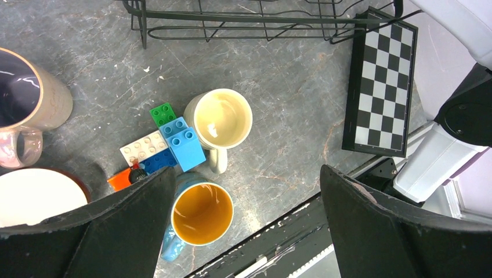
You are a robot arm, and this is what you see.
Input: From the tips of the fingers, how far forward along the approach axis is the green toy block seen at x=163, y=115? (in meters)
Output: 0.193 m forward.
Input: How much approach distance remains between the fingertips and the cream ceramic mug seen at x=217, y=111? (in meters)
Output: 0.245 m more.
Input: Give the horizontal offset in the image from the fingertips to the green toy block seen at x=163, y=115. (in meters)
Output: Just about 0.130 m left.
Input: How far across, left or right, is the cream ceramic mug seen at x=217, y=111 from the jaws? (in meters)
Output: 0.054 m left to line up with the cream ceramic mug seen at x=217, y=111.
